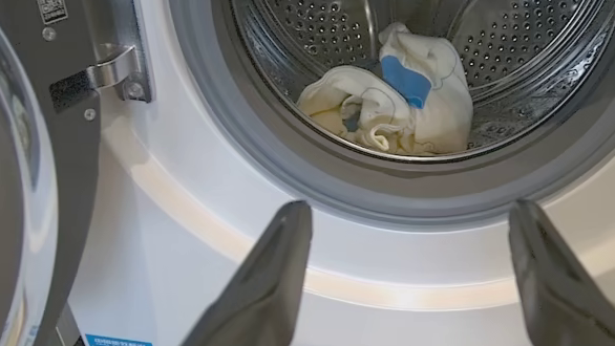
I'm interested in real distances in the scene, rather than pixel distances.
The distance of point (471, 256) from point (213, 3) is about 27 centimeters.
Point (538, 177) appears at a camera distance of 36 centimeters.
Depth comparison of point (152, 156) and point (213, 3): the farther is point (152, 156).
